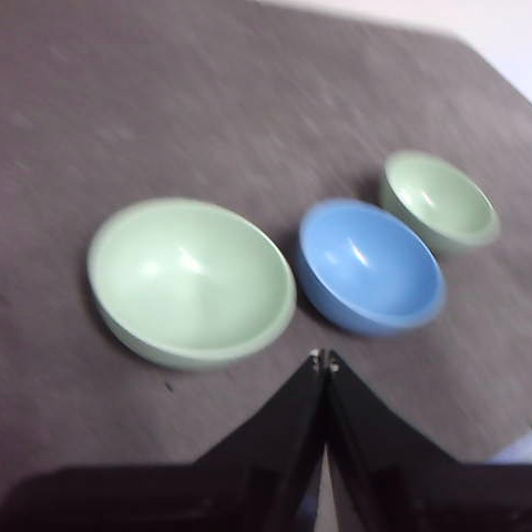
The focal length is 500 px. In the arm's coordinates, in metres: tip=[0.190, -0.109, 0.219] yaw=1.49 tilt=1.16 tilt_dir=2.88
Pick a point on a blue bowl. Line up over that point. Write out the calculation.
Blue bowl: pixel (369, 266)
Where the gripper would land: below the image
Gap right in the image ≈ 0.133 m
Gap up in the image ≈ 0.273 m
Image right, in the arm's axes = (cos(yaw), sin(yaw)) = (cos(1.49), sin(1.49)) = (0.081, 0.997)
Image up, in the arm's axes = (-sin(yaw), cos(yaw)) = (-0.997, 0.081)
Move = gap right × image right + gap up × image up = 0.133 × (0.081, 0.997) + 0.273 × (-0.997, 0.081) = (-0.261, 0.155) m
New position = tip + move = (0.190, -0.109) + (-0.261, 0.155) = (-0.071, 0.046) m
Distance to move = √((-0.261)² + 0.155²) = 0.304 m
Lined up to begin with (within 0.02 m)? 0.304 ≥ 0.02, so no
